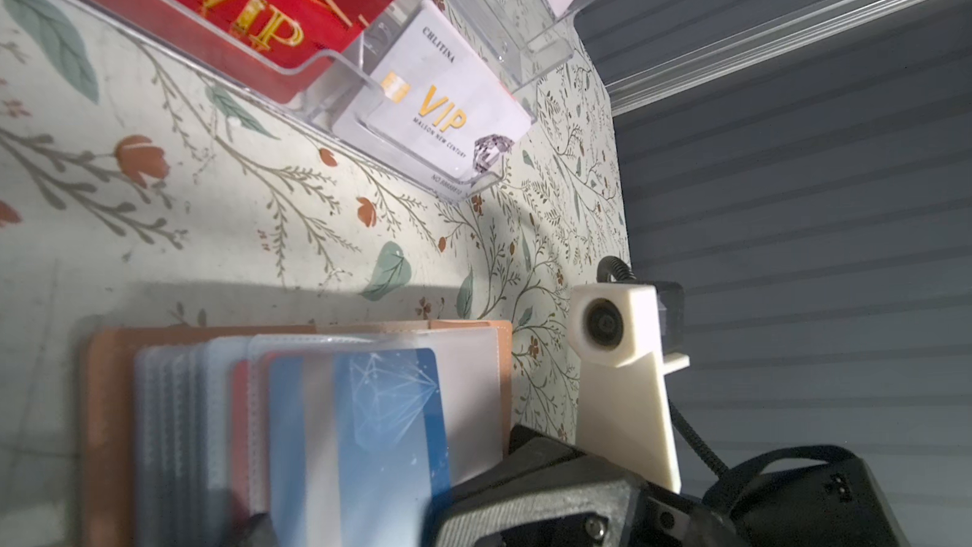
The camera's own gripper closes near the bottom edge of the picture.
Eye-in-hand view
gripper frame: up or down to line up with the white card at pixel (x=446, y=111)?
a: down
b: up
b
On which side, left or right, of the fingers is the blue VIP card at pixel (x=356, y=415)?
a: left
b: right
a
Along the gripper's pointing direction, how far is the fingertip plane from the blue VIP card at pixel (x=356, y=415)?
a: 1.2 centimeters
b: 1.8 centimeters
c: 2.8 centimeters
c
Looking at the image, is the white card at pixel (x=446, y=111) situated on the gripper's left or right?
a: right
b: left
b
